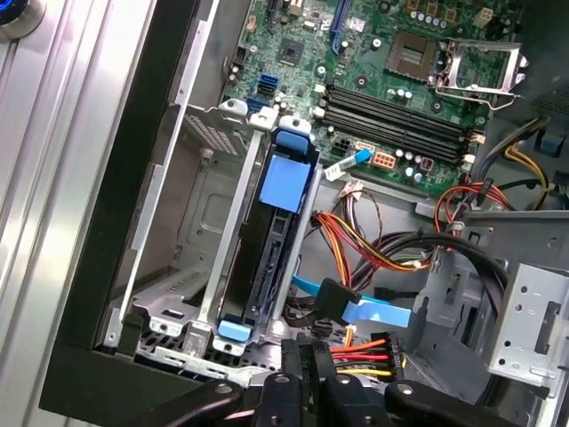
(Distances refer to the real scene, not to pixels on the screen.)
How distant is point column 21, row 215 from point column 258, row 253?
29.0 centimetres

Of point column 500, row 28 and point column 258, row 253, which sits deeper in the scene?
Point column 500, row 28

Looking at this photo, what's the depth of point column 72, row 209?
34.8 centimetres

Depth reading at point column 239, row 122?
20.7 centimetres

Between point column 306, row 316 and point column 239, row 122, how far is it?
16.3 centimetres

Camera distance of point column 306, row 316?
28.5 centimetres

Estimate the distance from the camera to point column 22, row 396.
35.1 centimetres

